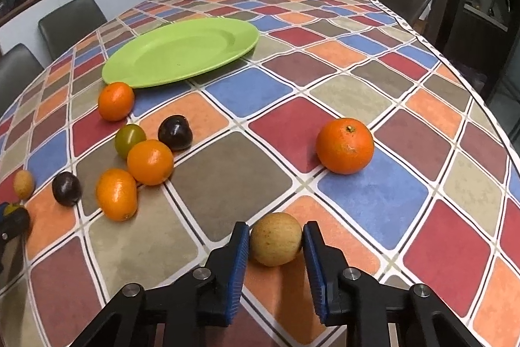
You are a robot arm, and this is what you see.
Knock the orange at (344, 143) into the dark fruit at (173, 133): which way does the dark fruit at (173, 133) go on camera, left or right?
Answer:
left
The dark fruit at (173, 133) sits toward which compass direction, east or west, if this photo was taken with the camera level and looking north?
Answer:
west
